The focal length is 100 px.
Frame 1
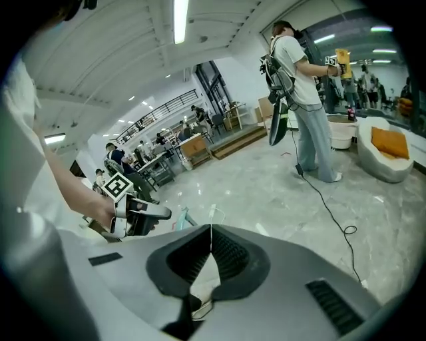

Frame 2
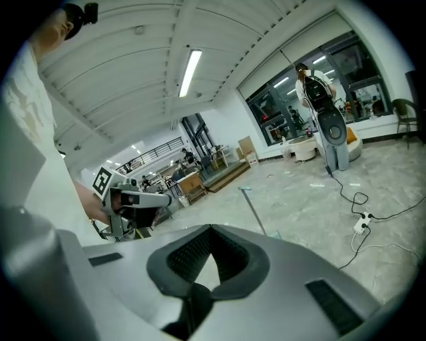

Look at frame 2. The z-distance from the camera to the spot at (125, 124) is 6.7 ft.
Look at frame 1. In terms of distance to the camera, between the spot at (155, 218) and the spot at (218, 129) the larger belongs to the spot at (218, 129).
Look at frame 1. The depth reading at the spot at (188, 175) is 8.0 ft.
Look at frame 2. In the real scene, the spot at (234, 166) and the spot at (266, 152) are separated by 3.9 ft, point to point.
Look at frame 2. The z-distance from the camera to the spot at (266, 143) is 9.8 ft.
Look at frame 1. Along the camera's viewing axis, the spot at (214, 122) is 11.5 ft out.
